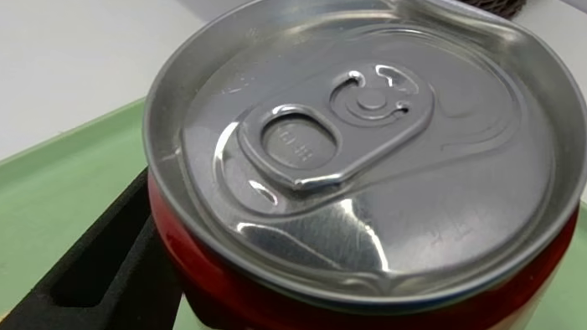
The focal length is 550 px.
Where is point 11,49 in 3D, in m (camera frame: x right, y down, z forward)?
(-0.161, -0.067, 0.340)

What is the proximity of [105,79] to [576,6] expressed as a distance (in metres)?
0.309

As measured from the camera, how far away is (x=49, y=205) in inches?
10.09

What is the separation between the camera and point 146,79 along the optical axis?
1.044 feet

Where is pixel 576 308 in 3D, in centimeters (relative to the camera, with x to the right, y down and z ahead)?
(11.4, 5.8, 20.4)

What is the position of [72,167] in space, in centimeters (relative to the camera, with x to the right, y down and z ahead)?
(-10.1, 0.1, 27.0)

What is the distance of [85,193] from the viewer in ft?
0.853

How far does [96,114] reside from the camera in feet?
0.982

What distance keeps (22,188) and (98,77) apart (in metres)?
0.084

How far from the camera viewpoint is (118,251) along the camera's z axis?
0.091m

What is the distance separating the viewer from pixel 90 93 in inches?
12.27

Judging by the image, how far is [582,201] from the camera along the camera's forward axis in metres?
0.236

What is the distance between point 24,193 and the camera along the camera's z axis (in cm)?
26.1

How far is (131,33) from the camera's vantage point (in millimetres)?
348
